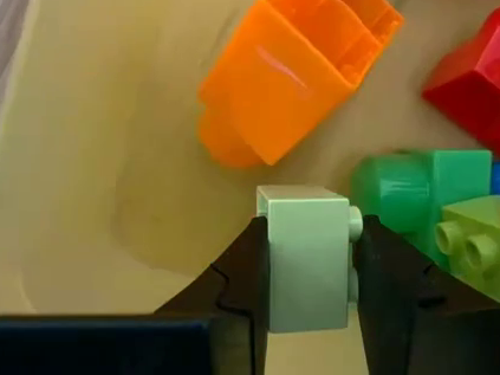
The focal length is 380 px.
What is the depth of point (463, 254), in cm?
10.2
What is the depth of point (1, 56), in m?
0.138
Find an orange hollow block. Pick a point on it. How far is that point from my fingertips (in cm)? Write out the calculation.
Where the fingertips would meet: pixel (305, 233), depth: about 11.0 cm
Orange hollow block: pixel (318, 27), depth: about 10.7 cm
Forward = object depth - fingertip depth = 10.7 - 11.0 = -0.3 cm
Right of the fingertips: about 0.3 cm
Down from the fingertips: about -5.8 cm
Straight-line distance = sqrt(forward^2 + right^2 + down^2) = sqrt((-0.3)^2 + 0.3^2 + (-5.8)^2) = 5.8 cm
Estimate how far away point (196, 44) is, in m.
0.142
